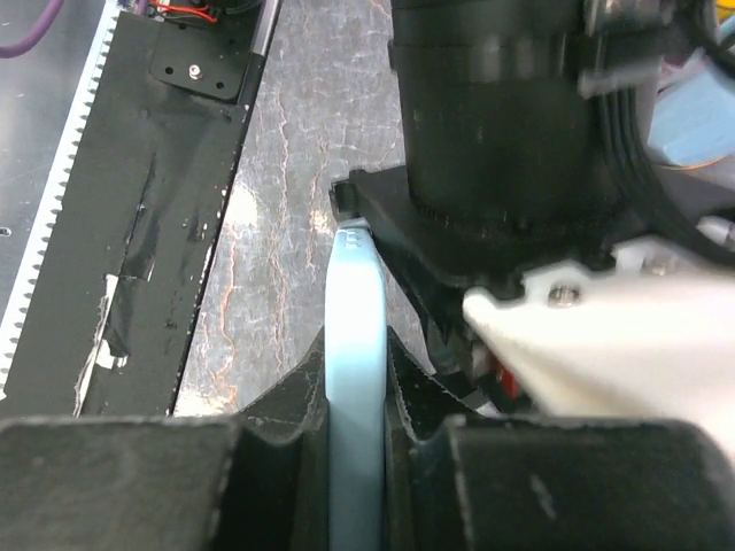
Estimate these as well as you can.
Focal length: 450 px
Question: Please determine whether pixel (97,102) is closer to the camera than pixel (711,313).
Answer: No

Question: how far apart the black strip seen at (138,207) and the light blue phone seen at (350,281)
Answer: 31.4 centimetres

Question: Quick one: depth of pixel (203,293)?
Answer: 35.3 centimetres

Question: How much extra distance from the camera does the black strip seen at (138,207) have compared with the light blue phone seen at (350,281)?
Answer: 25.6 centimetres

